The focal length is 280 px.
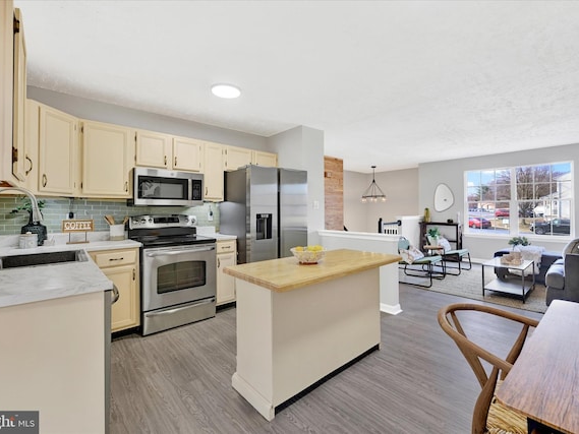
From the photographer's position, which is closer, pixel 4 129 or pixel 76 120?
pixel 4 129

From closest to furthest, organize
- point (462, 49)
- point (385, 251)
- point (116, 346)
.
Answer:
point (462, 49) < point (116, 346) < point (385, 251)

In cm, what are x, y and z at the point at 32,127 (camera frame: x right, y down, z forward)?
(-220, -77, 245)

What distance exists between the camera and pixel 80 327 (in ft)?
4.35

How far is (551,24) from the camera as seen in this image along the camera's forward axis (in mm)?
1869

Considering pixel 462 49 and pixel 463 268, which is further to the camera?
pixel 463 268

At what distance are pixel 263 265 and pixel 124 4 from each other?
1.85 meters

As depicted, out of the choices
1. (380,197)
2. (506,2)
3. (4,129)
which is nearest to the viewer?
(4,129)

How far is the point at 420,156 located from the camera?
6.41m

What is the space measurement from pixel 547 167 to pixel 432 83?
485 cm

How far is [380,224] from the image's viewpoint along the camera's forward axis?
7.64 m

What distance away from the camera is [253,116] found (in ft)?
12.0

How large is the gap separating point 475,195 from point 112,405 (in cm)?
762

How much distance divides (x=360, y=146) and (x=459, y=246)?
3.67 metres

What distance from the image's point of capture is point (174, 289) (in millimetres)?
3082

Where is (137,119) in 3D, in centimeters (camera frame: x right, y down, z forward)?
(-183, -118, 342)

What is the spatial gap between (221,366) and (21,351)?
1.42 metres

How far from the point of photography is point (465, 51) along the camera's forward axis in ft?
7.23

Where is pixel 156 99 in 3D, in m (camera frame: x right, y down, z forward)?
(-1.46, -1.30, 3.11)

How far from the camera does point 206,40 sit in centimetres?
207

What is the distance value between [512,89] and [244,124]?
3.15m

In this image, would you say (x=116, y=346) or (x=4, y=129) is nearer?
(x=4, y=129)

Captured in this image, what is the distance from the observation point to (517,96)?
3.06 metres
